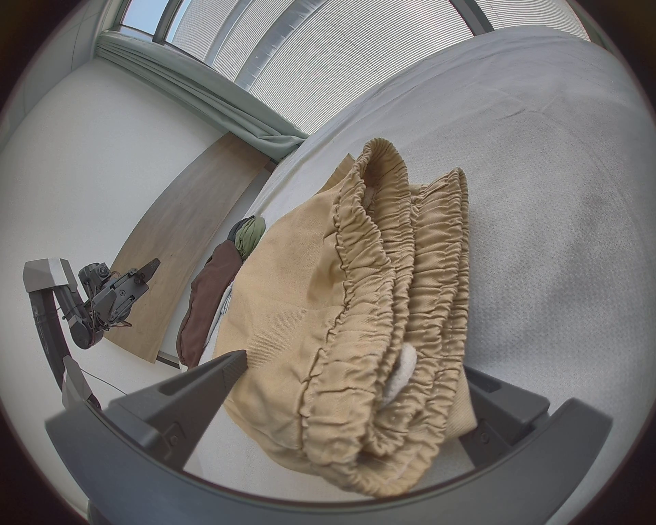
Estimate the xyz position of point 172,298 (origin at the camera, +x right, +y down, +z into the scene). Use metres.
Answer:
(-0.740, 0.172, 0.669)

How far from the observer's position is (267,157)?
3.915 ft

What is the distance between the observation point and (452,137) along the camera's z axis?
11.5cm

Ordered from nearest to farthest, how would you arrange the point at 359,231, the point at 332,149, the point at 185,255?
1. the point at 359,231
2. the point at 332,149
3. the point at 185,255

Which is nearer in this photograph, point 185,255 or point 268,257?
point 268,257

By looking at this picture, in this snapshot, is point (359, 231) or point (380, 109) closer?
point (359, 231)

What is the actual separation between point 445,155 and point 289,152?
1246 millimetres

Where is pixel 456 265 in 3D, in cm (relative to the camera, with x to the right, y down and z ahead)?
(5.7, 0.1, 6.8)

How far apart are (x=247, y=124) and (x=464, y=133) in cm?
131.0

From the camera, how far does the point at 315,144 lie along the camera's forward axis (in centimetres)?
59.8

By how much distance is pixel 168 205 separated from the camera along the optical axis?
72.0cm

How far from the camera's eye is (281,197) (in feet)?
1.531

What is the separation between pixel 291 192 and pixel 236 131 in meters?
1.030

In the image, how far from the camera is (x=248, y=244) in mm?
407

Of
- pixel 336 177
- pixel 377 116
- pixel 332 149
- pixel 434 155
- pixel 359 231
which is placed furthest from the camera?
pixel 332 149

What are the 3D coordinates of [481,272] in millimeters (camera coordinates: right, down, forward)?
(73, 5, 67)

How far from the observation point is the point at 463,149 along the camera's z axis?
0.335 feet

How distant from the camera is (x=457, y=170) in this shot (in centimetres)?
7.9

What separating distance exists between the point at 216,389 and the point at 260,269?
0.136m

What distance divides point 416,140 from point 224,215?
105.7cm

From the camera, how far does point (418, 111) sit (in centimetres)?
18.4

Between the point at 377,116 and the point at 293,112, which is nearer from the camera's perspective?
the point at 377,116

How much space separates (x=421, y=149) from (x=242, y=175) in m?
1.219
